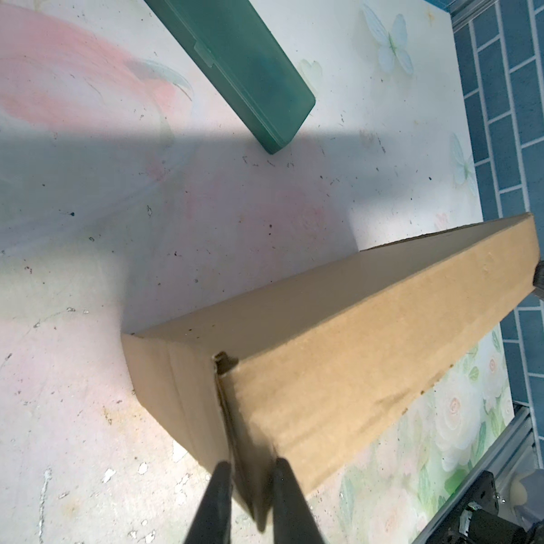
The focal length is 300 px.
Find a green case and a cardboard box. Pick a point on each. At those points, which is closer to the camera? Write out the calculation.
Green case: at (220, 31), depth ≈ 26.0 cm
Cardboard box: at (289, 371), depth ≈ 9.8 cm
Depths: 9.8 < 26.0
Closer to the camera: cardboard box
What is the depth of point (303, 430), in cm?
10.1
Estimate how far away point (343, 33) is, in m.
0.39
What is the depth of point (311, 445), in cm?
10.3
